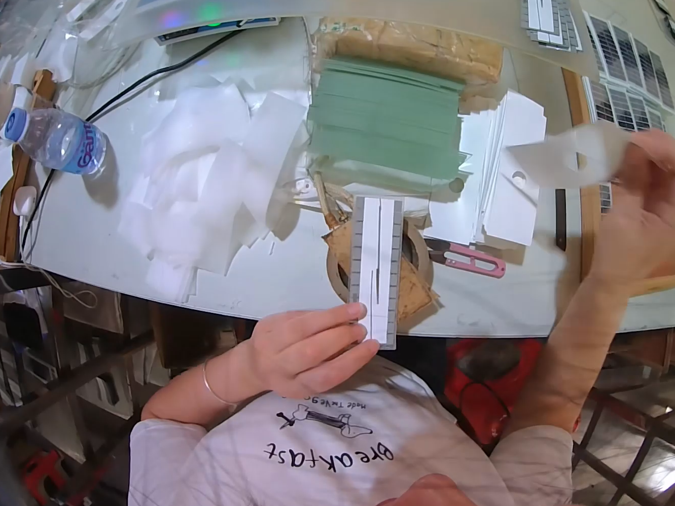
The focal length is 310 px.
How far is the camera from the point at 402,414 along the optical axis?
0.977 ft

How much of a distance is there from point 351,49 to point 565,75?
31.9 cm

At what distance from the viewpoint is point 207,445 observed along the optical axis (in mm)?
259

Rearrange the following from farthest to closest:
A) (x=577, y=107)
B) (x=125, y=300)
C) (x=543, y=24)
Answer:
(x=125, y=300) → (x=577, y=107) → (x=543, y=24)

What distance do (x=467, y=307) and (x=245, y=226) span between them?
25.0 centimetres

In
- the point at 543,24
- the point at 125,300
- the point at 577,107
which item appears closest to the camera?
the point at 543,24

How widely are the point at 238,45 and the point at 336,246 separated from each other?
27.0 cm

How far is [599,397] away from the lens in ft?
2.248

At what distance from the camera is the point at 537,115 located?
25.3cm

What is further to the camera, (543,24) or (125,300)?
(125,300)

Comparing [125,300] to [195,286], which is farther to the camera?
[125,300]

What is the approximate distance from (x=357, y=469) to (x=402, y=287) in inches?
6.87

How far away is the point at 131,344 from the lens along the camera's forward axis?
70.6 centimetres

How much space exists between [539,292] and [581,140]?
0.218m

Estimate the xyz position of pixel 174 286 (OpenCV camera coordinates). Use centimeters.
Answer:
(-18.2, 3.7, 31.0)

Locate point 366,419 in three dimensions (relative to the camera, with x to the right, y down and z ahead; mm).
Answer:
(24, 172, 287)

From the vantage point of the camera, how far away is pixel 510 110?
25.6 cm

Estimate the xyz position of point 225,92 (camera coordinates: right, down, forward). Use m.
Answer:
(-0.125, -0.166, 0.282)

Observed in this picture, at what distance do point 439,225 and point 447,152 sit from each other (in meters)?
0.077

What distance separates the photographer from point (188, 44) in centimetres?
29.8

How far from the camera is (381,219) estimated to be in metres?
0.259

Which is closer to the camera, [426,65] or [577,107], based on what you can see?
[426,65]

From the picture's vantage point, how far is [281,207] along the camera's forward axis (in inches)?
11.97
